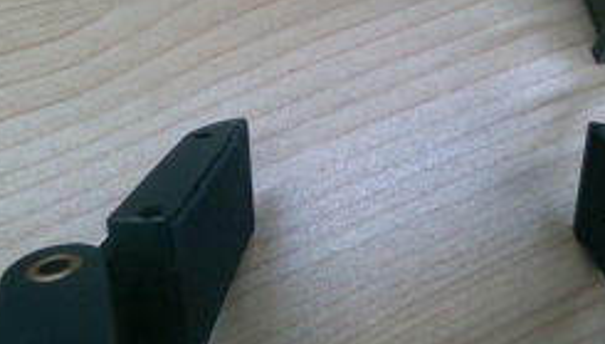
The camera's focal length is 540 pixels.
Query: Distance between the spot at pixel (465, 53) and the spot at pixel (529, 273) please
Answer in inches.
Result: Roughly 2.1 in in a straight line.
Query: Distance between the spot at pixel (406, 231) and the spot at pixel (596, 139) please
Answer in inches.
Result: Roughly 1.6 in in a straight line.
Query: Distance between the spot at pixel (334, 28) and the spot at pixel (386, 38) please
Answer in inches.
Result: Roughly 0.5 in in a straight line.
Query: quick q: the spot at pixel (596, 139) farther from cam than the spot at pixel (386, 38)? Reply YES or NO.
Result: NO
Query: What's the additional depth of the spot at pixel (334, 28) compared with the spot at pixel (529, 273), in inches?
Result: Depth difference is 1.1 in.
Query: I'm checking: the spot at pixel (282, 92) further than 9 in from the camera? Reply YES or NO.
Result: NO
